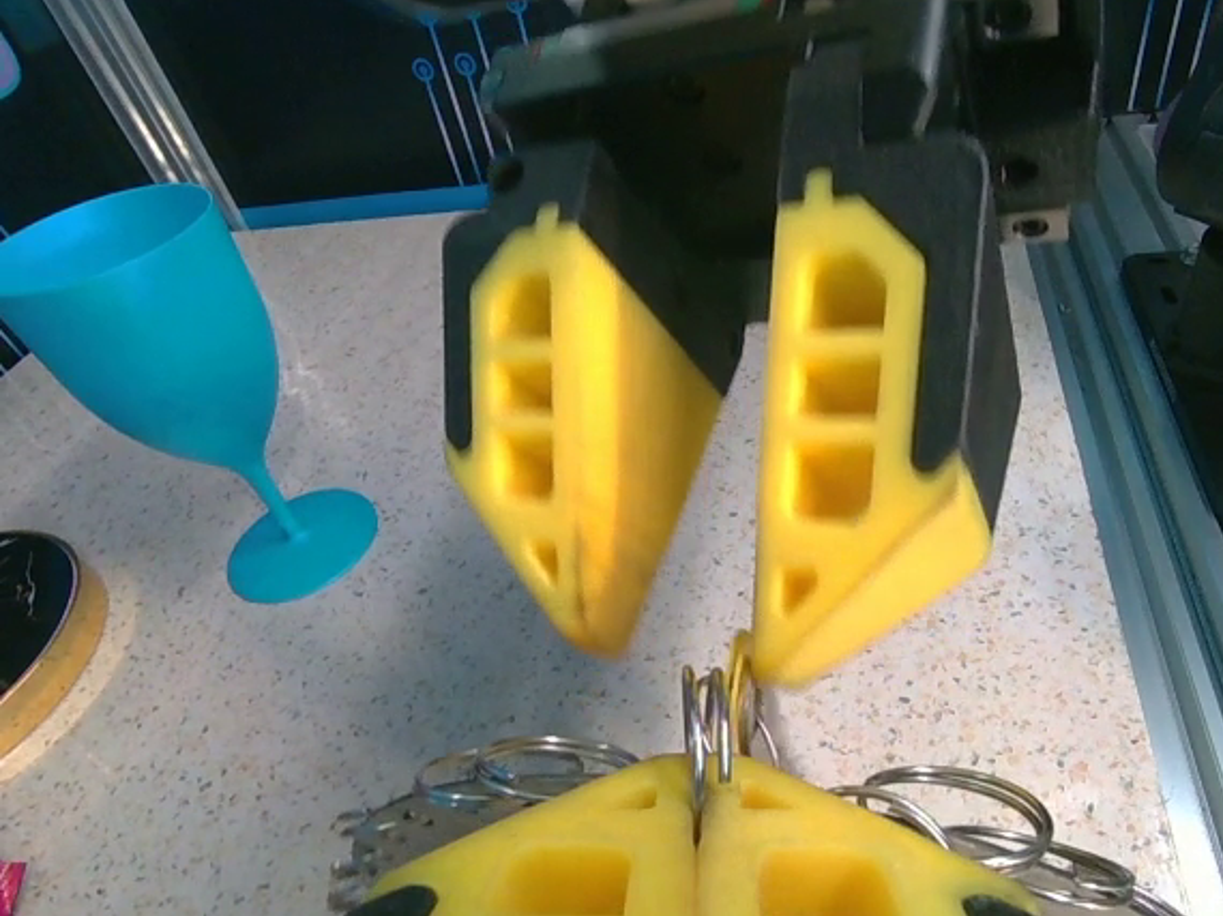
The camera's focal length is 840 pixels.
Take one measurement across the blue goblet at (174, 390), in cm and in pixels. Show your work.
Real size ≈ 18.0 cm
Edge pixels: (79, 206), (283, 598)
Size in pixels = √((283 − 79)² + (598 − 206)²) = 442 px
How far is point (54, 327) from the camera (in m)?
0.276
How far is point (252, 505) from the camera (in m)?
0.440
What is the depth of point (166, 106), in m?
0.700
